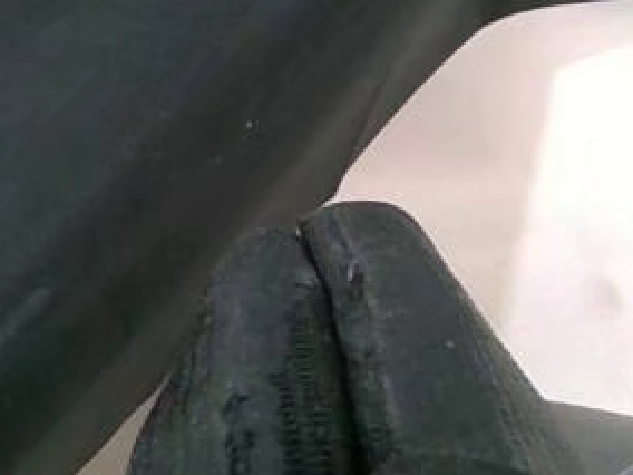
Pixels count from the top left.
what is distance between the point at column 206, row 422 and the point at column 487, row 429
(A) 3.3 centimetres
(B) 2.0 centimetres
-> (B)
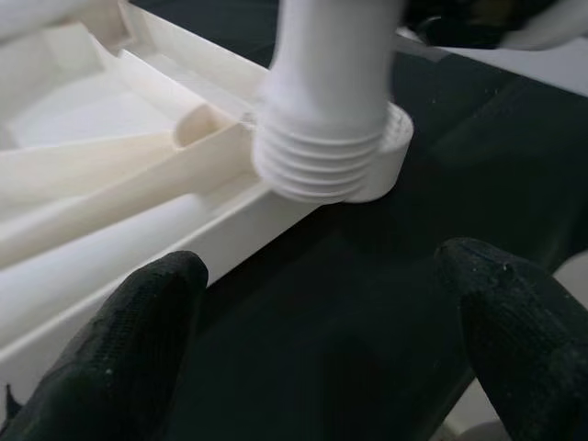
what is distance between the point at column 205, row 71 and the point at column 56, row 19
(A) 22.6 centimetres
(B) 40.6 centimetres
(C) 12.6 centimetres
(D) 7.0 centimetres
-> (C)
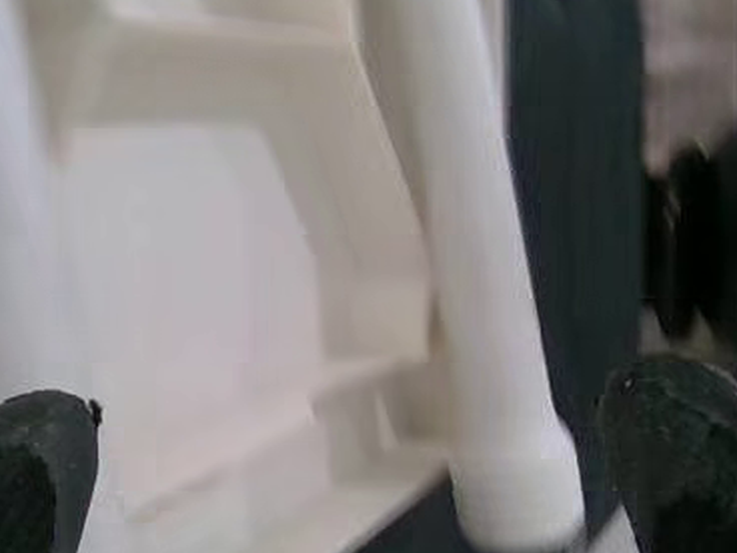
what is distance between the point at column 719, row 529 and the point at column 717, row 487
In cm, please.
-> 0.4 centimetres
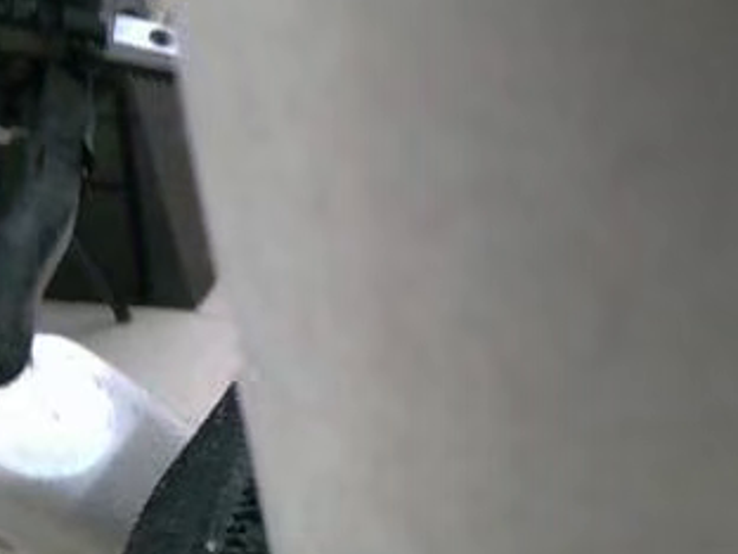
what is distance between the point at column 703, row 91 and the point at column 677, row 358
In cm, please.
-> 1.4 centimetres
